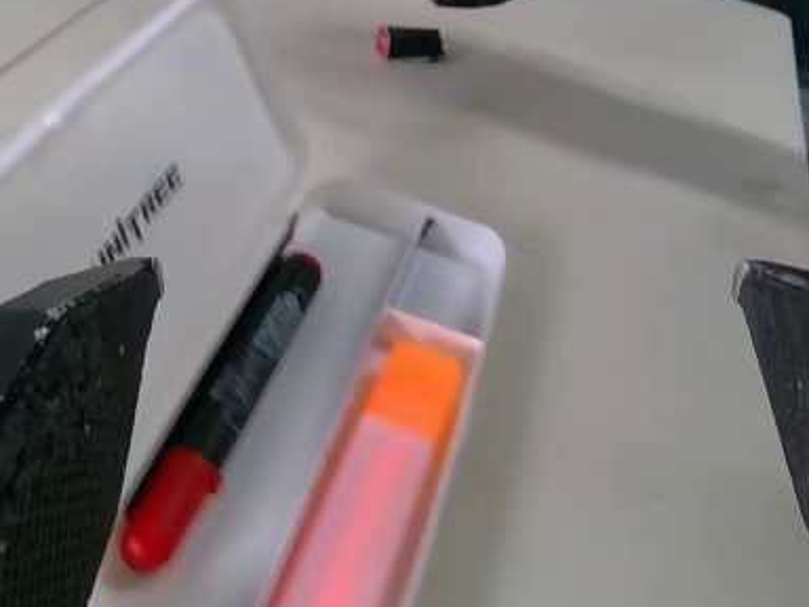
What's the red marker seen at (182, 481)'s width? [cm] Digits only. 1.7
